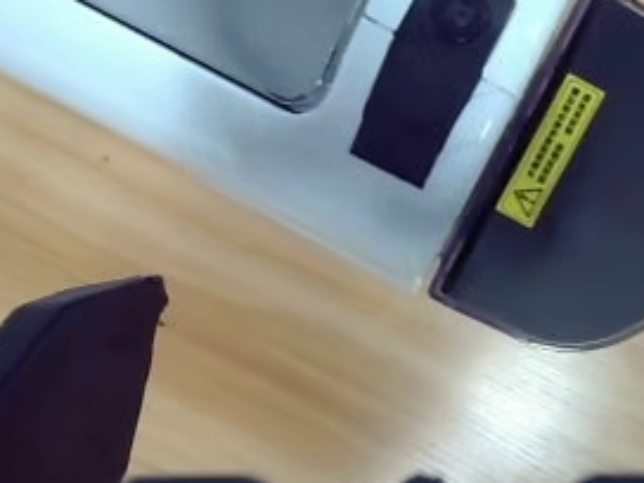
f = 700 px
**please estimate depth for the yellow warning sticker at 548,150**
Roughly 8.2 inches from the viewpoint.

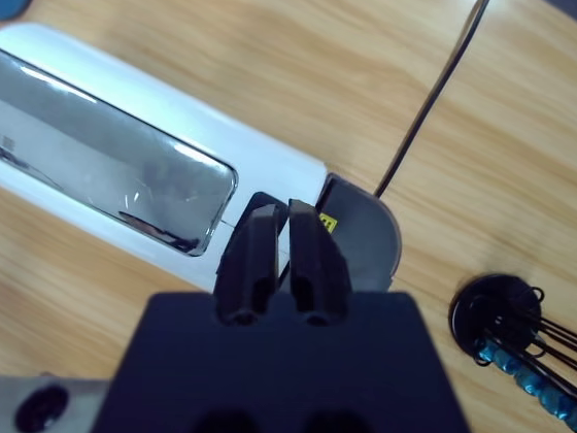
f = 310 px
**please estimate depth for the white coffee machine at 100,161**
Roughly 5.8 inches from the viewpoint.

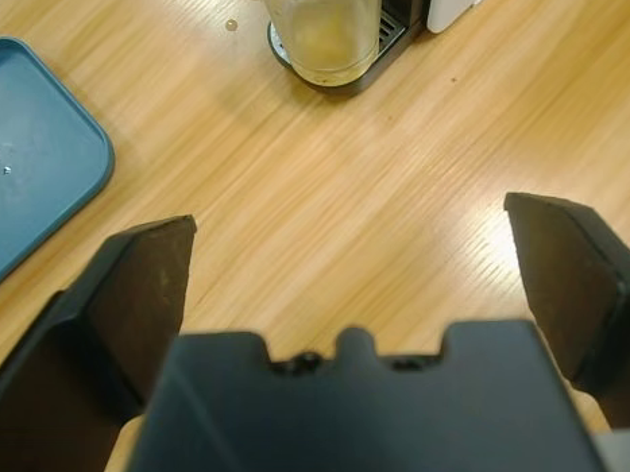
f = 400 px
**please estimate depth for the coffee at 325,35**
Roughly 9.4 inches from the viewpoint.

